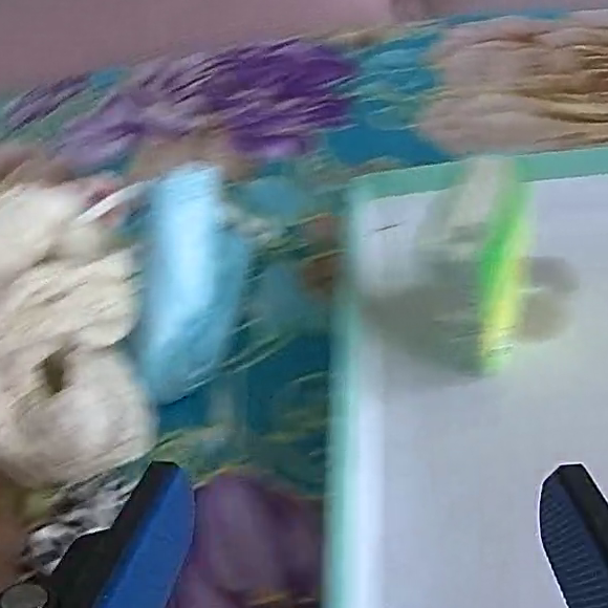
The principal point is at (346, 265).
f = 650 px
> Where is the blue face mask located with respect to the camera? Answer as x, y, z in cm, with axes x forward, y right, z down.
24.4, -6.4, -1.7
